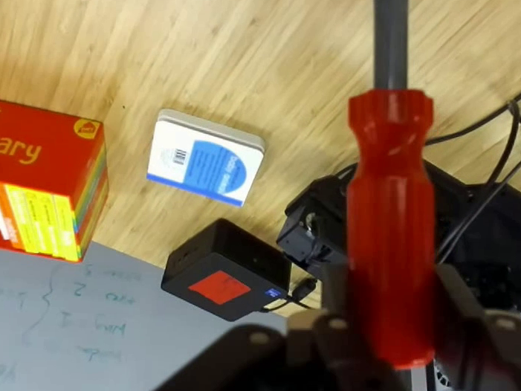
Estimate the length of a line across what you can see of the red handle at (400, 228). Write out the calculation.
Actual span: about 2.5 cm
Edge pixels: (347, 229), (434, 228)
Apparent span = sqrt((434 - 347)^2 + (229 - 228)^2) = 87 px
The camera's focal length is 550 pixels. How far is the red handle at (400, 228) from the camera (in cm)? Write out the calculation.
Distance from the camera = focal length * actual span / apparent span = 550 * 2.5 / 87 = 15.8 cm
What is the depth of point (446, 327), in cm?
15.4
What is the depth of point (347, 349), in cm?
11.5
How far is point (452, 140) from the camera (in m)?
0.505
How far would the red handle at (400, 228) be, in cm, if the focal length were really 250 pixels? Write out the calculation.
Distance from the camera = focal length * actual span / apparent span = 250 * 2.5 / 87 = 7.2 cm
